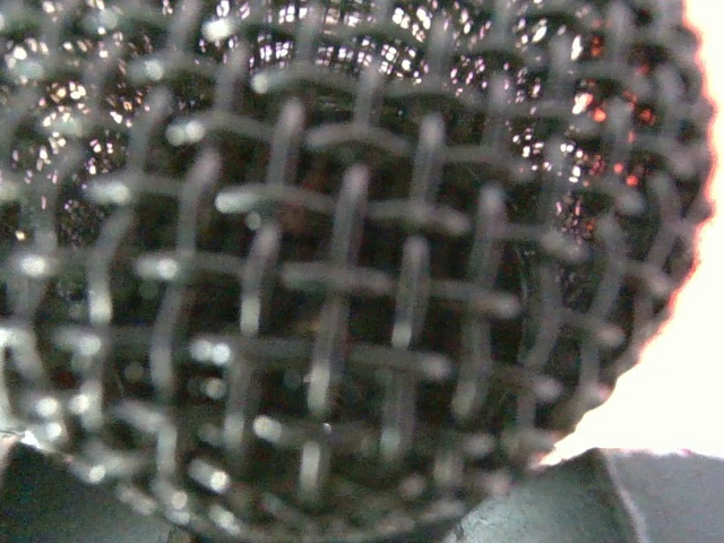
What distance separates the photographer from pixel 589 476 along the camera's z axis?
0.044 meters

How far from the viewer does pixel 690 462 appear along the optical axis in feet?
0.114

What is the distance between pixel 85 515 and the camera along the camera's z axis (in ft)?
0.163

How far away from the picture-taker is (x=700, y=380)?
285mm

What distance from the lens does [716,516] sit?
0.032 metres

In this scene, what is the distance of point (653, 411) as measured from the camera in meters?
0.298

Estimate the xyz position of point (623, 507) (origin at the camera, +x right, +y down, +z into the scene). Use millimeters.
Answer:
(21, 19, 41)

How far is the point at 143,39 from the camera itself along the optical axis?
0.046 meters

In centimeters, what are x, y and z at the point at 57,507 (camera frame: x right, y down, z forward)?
(-2.9, 2.3, 4.5)

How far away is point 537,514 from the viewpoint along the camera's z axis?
0.175ft

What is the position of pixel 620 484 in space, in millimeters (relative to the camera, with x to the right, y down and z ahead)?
(21, 18, 41)

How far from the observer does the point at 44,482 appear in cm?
4.2

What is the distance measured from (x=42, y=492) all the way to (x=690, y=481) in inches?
2.07
